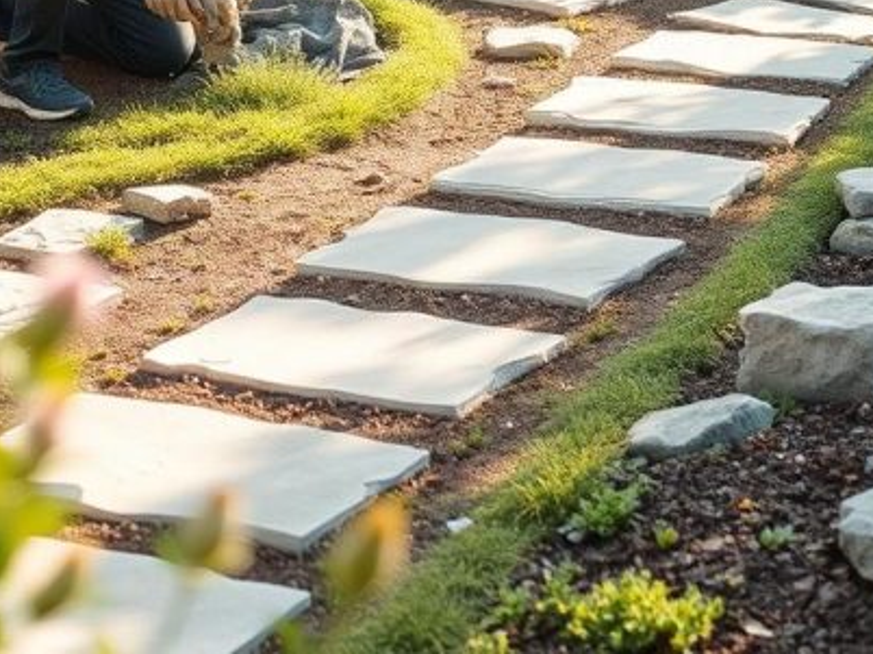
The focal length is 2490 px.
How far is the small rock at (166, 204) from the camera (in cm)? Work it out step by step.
Endpoints: (119, 204), (213, 204)
Actual span ≈ 22.1 cm
Span in the image = 213 - 119 = 94 px
Depth = focal length · actual span / span in the image = 2490 · 22.1 / 94 = 585.4 cm
